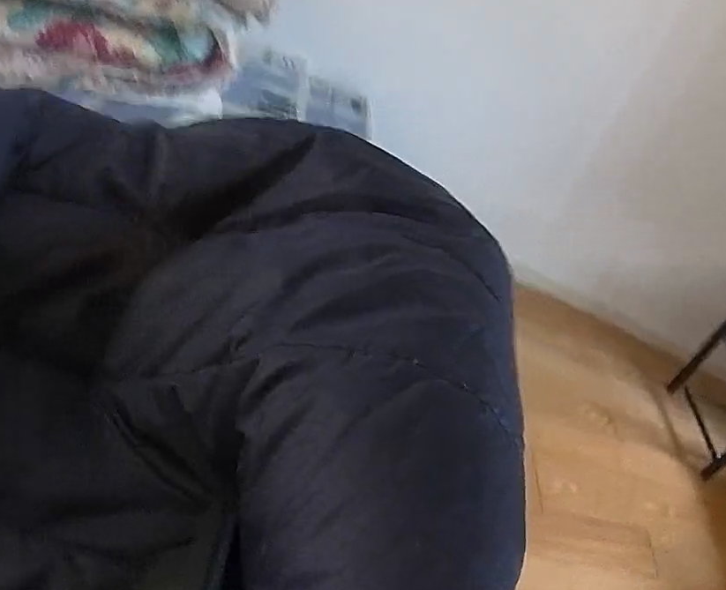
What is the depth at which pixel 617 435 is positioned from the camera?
118.9 centimetres

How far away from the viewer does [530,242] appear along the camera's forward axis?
4.727 feet

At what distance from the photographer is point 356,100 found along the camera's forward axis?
3.506 ft

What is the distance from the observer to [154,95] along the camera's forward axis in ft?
2.36

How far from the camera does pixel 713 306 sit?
152.4 centimetres

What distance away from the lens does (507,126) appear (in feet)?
4.08

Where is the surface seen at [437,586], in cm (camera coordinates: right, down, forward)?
(1.2, 4.3, 7.4)

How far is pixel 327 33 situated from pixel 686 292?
1.27 metres

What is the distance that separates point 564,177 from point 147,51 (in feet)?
3.38

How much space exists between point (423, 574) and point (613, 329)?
5.632ft

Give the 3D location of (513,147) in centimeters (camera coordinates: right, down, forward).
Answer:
(37.0, -36.2, 127.6)

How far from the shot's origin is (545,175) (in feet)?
4.33

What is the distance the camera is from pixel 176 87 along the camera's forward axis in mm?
717

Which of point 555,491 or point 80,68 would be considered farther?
point 555,491

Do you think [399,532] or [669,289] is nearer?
[399,532]

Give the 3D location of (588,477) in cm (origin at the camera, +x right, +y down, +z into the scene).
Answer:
(47.9, 36.4, 103.3)

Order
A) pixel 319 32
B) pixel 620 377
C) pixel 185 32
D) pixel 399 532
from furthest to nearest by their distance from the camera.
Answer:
1. pixel 620 377
2. pixel 319 32
3. pixel 185 32
4. pixel 399 532

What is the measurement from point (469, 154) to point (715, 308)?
0.99 m

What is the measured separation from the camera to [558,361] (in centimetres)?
132.2

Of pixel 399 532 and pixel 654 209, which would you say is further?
pixel 654 209

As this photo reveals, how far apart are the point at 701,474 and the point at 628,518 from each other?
0.44 metres

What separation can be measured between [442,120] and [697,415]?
1.10 meters

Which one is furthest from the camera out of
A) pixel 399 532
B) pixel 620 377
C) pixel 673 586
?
pixel 620 377
